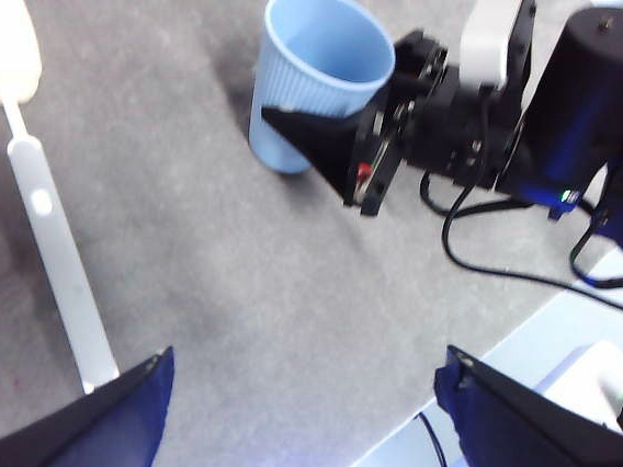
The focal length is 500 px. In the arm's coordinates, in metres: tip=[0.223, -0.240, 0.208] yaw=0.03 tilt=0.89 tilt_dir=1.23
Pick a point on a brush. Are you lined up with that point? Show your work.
Brush: at (54, 258)
Spot straight below the gripper: (168, 454)
Gap right in the picture ≈ -0.081 m
Gap up in the picture ≈ 0.105 m
Picture right, in the arm's axes = (cos(yaw), sin(yaw)) = (cos(0.03), sin(0.03)) = (1.000, 0.030)
Picture up, in the arm's axes = (-sin(yaw), cos(yaw)) = (-0.030, 1.000)
Move = gap right × picture right + gap up × picture up = -0.081 × (1.000, 0.030) + 0.105 × (-0.030, 1.000) = (-0.084, 0.103) m
Target = tip + move = (0.223, -0.240) + (-0.084, 0.103) = (0.139, -0.137) m
Length of the move = √((-0.084)² + 0.103²) = 0.133 m
Lined up (within 0.02 m)? 0.133 ≥ 0.02, so no
